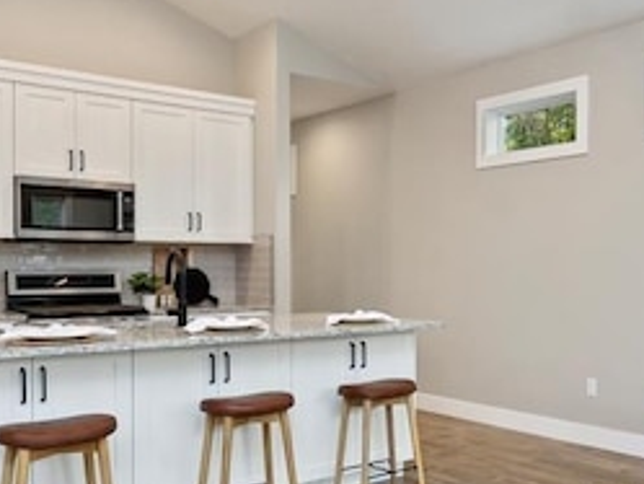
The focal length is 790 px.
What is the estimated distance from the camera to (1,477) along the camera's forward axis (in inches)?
134

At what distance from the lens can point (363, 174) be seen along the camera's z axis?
7.66 metres

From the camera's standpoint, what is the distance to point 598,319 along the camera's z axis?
5.36 meters

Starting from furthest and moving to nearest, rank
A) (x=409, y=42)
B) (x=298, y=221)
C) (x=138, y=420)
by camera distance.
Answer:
(x=298, y=221)
(x=409, y=42)
(x=138, y=420)

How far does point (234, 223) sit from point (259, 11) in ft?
5.73

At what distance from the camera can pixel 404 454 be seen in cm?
476

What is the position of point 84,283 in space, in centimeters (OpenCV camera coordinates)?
(-177, 33, 638)

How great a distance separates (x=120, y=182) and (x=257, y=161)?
114 cm

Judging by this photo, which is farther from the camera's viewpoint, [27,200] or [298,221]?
[298,221]

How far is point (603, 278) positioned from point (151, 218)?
11.4ft

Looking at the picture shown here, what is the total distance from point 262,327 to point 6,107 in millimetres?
2934

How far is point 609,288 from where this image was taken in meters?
5.29

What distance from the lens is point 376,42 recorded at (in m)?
6.52

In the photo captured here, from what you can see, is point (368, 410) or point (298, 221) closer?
point (368, 410)

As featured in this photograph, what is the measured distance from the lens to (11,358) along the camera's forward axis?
3.28m

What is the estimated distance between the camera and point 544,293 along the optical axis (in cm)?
577

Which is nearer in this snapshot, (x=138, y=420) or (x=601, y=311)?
(x=138, y=420)

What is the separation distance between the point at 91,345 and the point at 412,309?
4.04m

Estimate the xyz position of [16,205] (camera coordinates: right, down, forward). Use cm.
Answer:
(-207, -24, 589)

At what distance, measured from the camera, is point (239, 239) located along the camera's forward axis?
269 inches

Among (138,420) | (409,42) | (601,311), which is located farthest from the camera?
(409,42)

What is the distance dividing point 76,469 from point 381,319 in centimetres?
169

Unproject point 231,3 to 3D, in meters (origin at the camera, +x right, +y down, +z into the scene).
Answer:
(-0.70, -1.94, 6.73)
